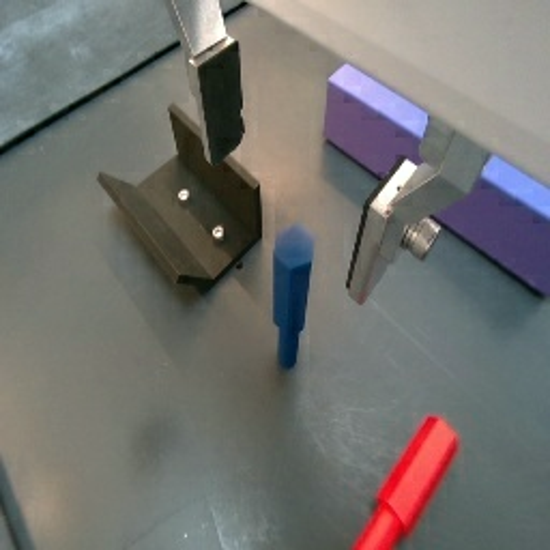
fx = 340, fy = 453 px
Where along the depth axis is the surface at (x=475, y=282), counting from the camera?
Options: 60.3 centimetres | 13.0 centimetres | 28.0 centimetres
28.0 centimetres

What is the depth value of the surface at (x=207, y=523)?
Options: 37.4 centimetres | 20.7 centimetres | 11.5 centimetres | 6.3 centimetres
20.7 centimetres

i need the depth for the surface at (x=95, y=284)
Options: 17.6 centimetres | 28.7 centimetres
28.7 centimetres

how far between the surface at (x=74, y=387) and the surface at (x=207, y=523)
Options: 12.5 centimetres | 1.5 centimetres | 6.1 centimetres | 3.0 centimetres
12.5 centimetres

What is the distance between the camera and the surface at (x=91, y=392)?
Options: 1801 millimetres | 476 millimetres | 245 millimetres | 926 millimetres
245 millimetres

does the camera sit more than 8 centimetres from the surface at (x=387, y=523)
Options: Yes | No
Yes

